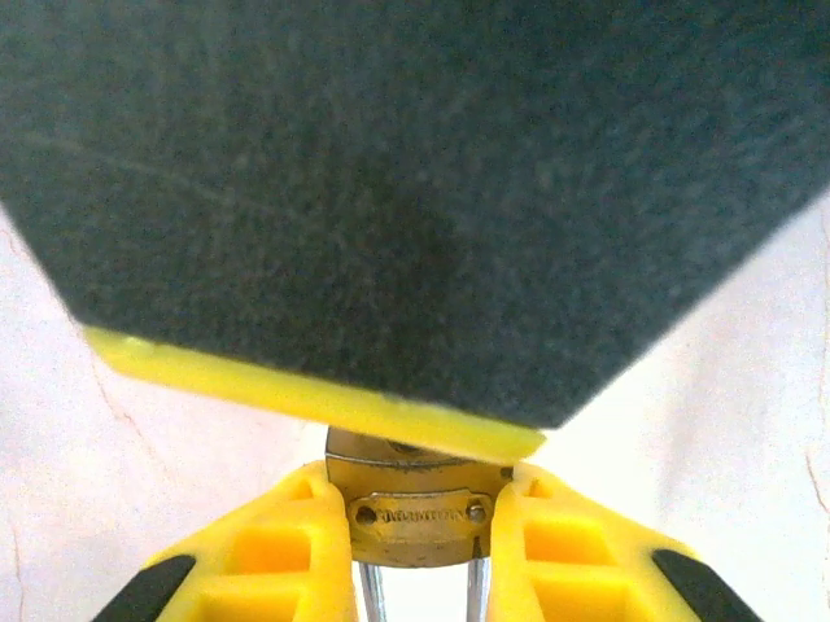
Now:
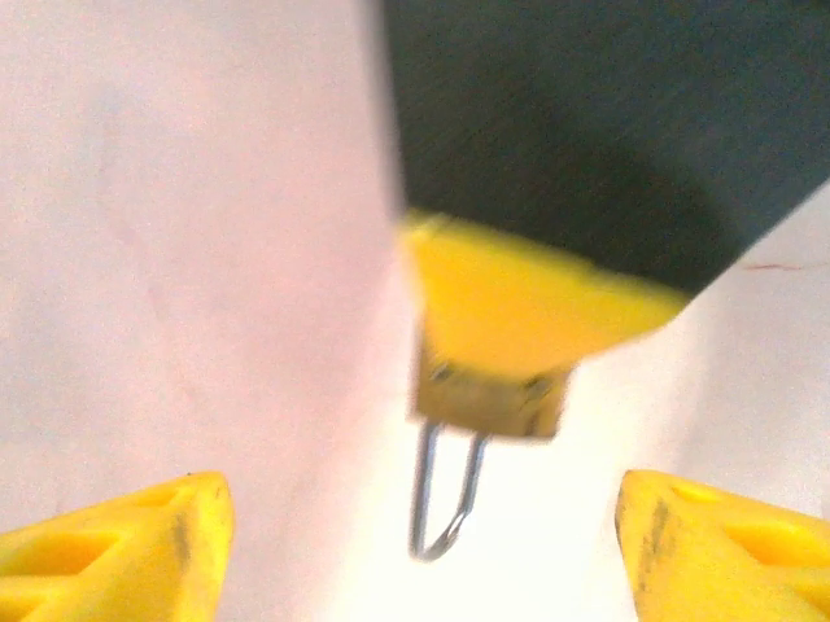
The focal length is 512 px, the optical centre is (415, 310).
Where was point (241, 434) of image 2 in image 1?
[183, 461]
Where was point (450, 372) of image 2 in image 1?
moved
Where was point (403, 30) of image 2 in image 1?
moved
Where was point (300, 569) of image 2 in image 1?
hidden
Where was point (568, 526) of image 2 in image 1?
hidden
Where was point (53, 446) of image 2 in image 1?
out of view
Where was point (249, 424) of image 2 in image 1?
[189, 449]
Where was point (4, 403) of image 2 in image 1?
out of view
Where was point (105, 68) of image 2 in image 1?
out of view
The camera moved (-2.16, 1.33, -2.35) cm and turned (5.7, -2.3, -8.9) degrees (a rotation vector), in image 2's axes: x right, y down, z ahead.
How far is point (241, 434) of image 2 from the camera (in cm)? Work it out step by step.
In image 1: (183, 461)
Lens distortion: small
Corrected for the turn = (183, 461) rotated by (-5.7, 2.3, 8.9) degrees = (176, 477)
Shift in x = 176 - 241 = -65 px
Pixels from centre = 176 - 415 = -239 px
Depth = (focal length * move right - pixels from centre * move ahead) / shift = (512 * (-2.16) - (-239) * (-2.35)) / (-65) = (-1105.92 - 561.65) / (-65) = -1667.57 / (-65) = 25.7 cm
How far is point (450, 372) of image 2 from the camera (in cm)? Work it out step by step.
In image 1: it moved, so can't triangulate
Estimated depth ~ 9.7 cm
